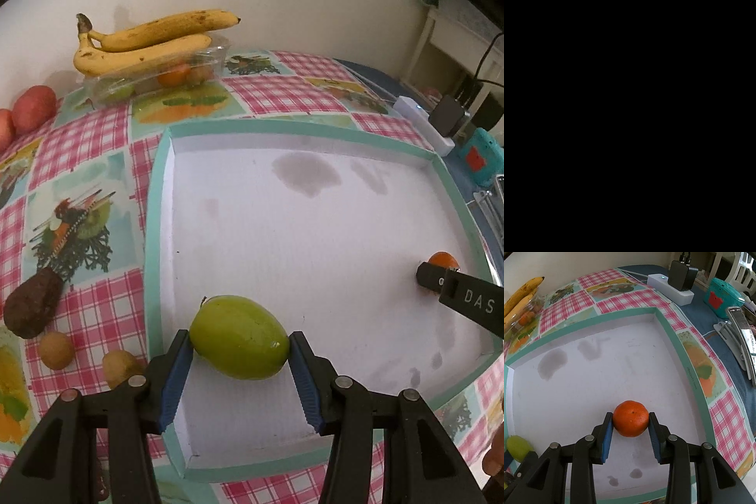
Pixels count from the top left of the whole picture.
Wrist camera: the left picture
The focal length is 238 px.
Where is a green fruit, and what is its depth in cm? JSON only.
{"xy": [239, 337], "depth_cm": 9.9}
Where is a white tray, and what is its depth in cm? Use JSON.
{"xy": [311, 127], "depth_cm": 17.0}
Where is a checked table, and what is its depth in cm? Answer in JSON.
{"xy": [86, 155], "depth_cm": 17.7}
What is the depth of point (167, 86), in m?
0.220
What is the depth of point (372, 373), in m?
0.130
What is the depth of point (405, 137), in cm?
21.4
